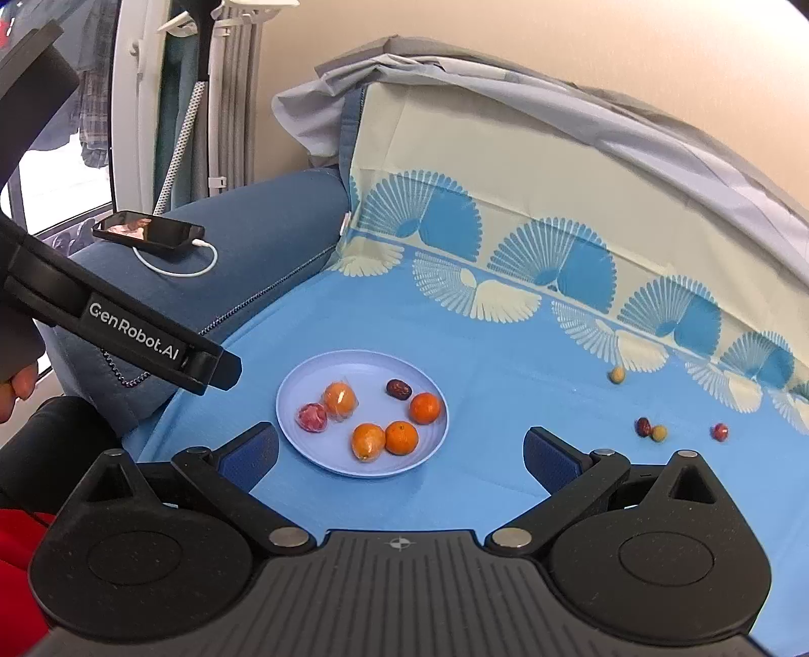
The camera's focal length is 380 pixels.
Does the plate seen at column 366, row 370 stay within the width that fits between gripper fingers opened to 0.3 meters?
Yes

In camera-relative terms, what left/right, up/down and forward/back movement carries the plate seen at column 366, row 370 to the position of the red fruit seen at column 313, row 418?
Left 0.051 meters / down 0.045 meters / back 0.104 meters

